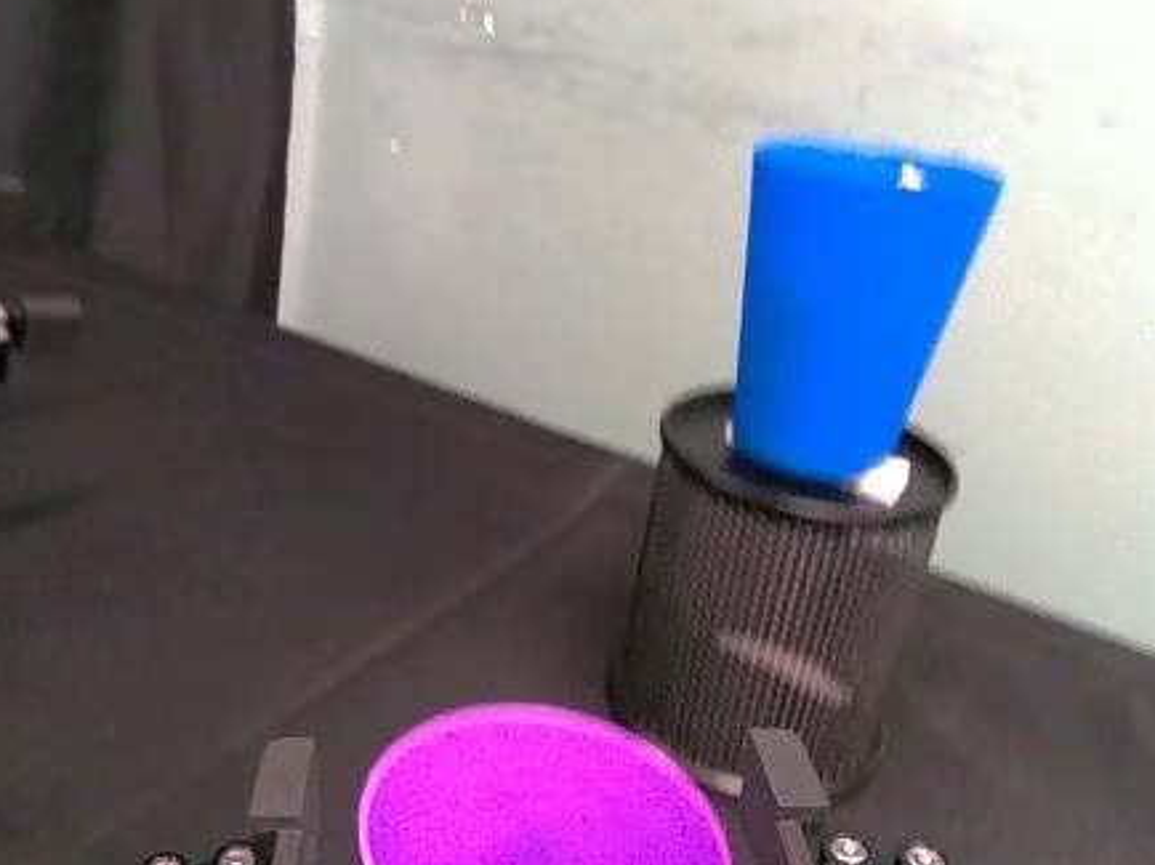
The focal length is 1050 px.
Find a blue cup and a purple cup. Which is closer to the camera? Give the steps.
Blue cup: at (866, 232), depth ≈ 24.8 cm
Purple cup: at (541, 845), depth ≈ 17.7 cm
Compare the depths: 17.7 < 24.8
Closer to the camera: purple cup
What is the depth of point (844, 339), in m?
0.262
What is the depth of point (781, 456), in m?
0.285
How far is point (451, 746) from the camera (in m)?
0.170
